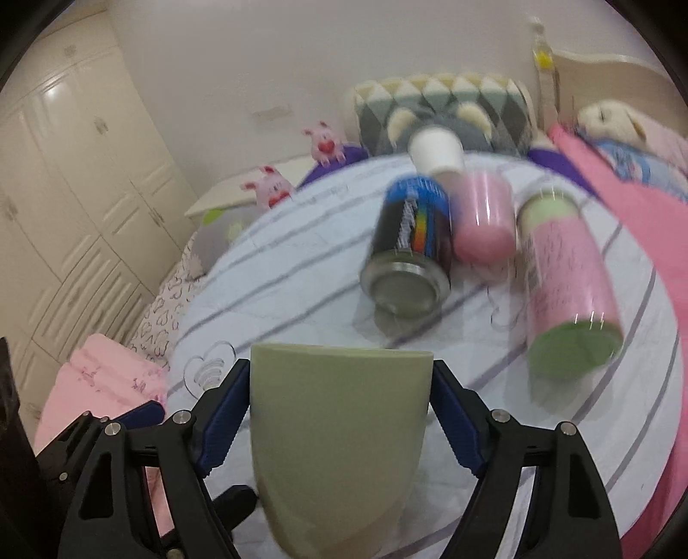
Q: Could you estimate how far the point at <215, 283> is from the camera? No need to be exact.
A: Maybe 29 cm.
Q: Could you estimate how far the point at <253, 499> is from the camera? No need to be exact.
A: Maybe 8 cm.
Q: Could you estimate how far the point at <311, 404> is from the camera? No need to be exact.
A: Maybe 9 cm.
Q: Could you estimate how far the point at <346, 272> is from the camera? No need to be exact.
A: Maybe 24 cm.
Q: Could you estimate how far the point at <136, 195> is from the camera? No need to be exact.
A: Maybe 124 cm.
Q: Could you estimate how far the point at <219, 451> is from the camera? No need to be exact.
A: Maybe 7 cm.
